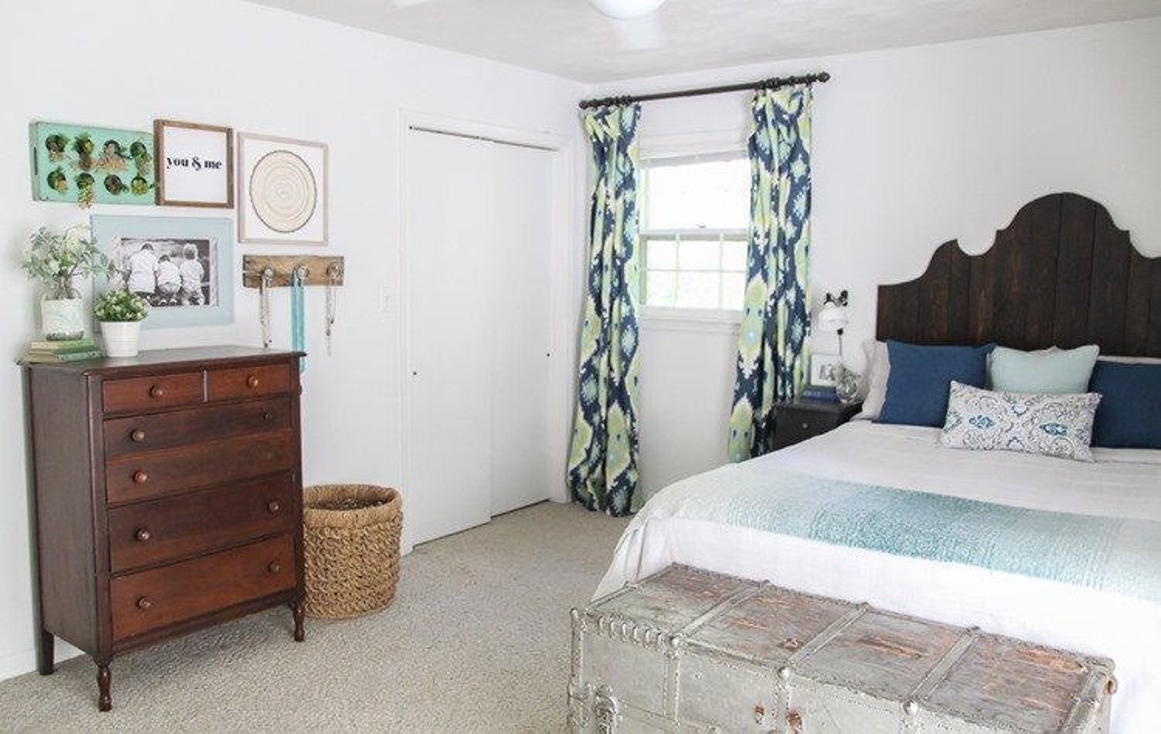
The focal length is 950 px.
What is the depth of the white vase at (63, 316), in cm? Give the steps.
Opposite edges: (40, 318), (86, 318)
Physical size ≈ 15.2 cm
Size in pixels = 86 - 40 = 46 px
Distance from the camera = focal length · physical size / size in pixels = 950 · 15.2 / 46 = 313.9 cm
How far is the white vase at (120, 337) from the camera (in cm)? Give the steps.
Opposite edges: (100, 328), (141, 328)
Physical size ≈ 13.8 cm
Size in pixels = 141 - 100 = 41 px
Distance from the camera = focal length · physical size / size in pixels = 950 · 13.8 / 41 = 319.8 cm
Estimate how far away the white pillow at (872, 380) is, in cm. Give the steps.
Opposite edges: (879, 340), (869, 420)
Physical size ≈ 37.0 cm
Size in pixels = √((879 - 869)² + (420 - 340)²) = 81 px
Distance from the camera = focal length · physical size / size in pixels = 950 · 37.0 / 81 = 434.0 cm
